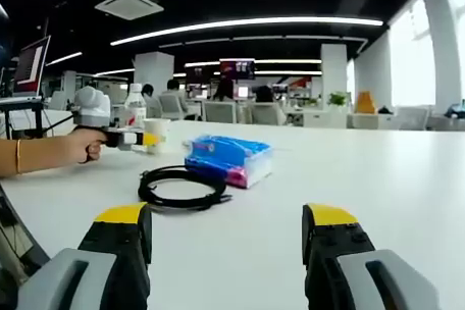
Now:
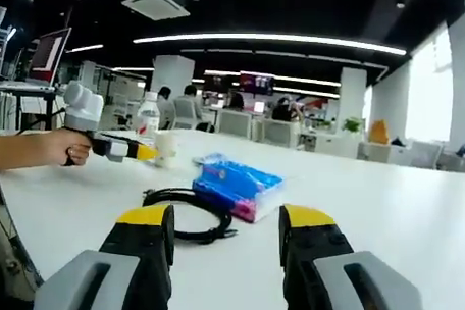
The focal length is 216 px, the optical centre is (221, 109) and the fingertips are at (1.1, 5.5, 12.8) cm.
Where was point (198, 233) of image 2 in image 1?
[196, 198]
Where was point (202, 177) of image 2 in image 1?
[193, 154]
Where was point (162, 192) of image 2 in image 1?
[157, 171]
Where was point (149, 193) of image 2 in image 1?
[145, 174]
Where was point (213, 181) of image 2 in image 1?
[204, 155]
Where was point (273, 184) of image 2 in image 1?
[261, 149]
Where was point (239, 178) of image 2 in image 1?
[227, 149]
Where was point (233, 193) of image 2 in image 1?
[223, 163]
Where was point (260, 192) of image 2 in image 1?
[248, 158]
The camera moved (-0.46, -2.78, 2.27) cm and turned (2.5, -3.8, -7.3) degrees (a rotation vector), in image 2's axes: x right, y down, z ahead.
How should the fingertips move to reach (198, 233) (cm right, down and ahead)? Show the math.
Same point in image 1: (196, 198)
Lens distortion: too large to triangulate
Depth ≈ 22.6 cm
Right of the camera ≈ -2.7 cm
Down from the camera ≈ 14.8 cm
From the fingertips = (right, down, depth) - fingertips = (-2.7, 14.8, 22.6) - (1.1, 5.5, 12.8) = (-3.8, 9.3, 9.8) cm
Between the fingers? no
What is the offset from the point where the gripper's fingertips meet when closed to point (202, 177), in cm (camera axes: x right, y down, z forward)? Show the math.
Same point in image 1: (193, 154)
Lens distortion: too large to triangulate
Depth ≈ 37.6 cm
Right of the camera ≈ -3.4 cm
Down from the camera ≈ 12.5 cm
From the fingertips = (right, down, depth) - fingertips = (-3.4, 12.5, 37.6) - (1.1, 5.5, 12.8) = (-4.5, 7.0, 24.8) cm
Between the fingers? no
